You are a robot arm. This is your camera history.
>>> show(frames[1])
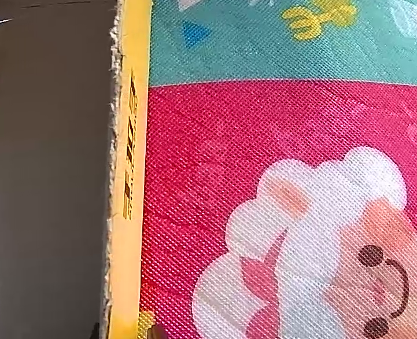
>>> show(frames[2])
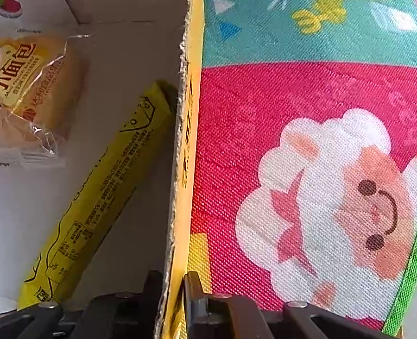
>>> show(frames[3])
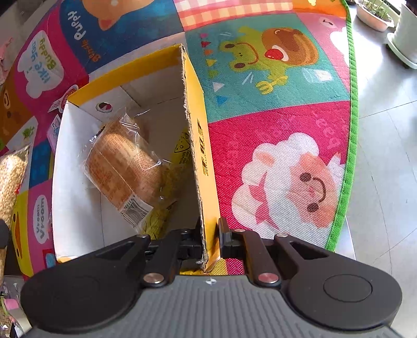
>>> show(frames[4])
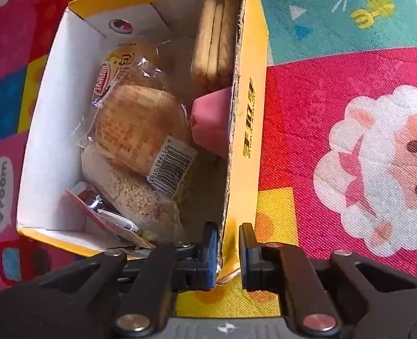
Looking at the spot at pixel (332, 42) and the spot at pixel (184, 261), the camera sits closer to the spot at pixel (184, 261).
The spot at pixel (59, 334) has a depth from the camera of 51 millimetres.
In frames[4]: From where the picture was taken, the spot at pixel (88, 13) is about 225 millimetres away.
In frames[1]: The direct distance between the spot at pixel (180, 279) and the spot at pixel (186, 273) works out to 3 millimetres.
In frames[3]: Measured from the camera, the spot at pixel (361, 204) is 170 millimetres away.
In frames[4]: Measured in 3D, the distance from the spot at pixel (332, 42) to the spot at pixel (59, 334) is 252 millimetres.
